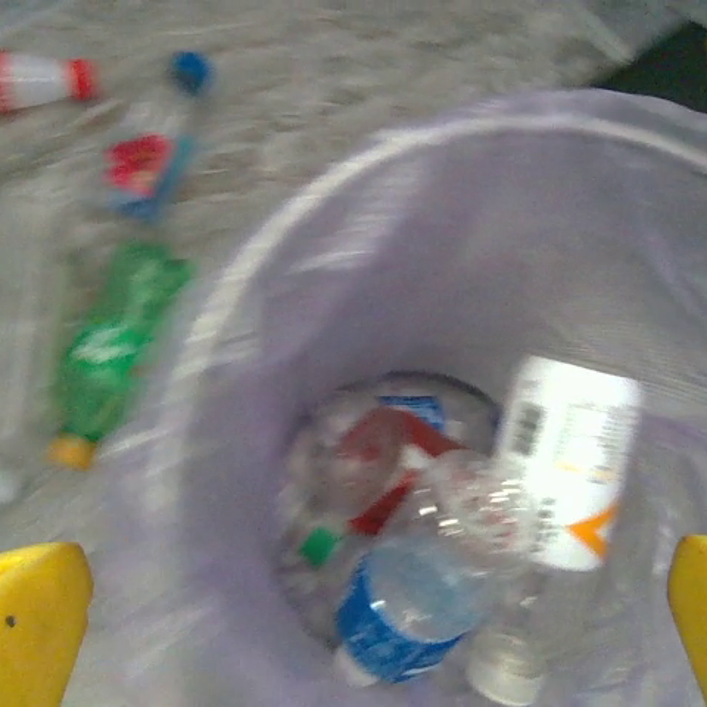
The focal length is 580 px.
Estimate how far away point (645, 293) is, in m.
0.267
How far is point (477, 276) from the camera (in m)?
0.292
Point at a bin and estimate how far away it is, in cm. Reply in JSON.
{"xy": [634, 236], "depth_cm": 24.3}
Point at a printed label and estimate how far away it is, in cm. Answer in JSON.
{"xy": [385, 651], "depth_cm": 29.0}
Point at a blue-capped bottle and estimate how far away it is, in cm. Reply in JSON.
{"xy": [149, 150], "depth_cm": 42.5}
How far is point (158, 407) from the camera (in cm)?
15.1
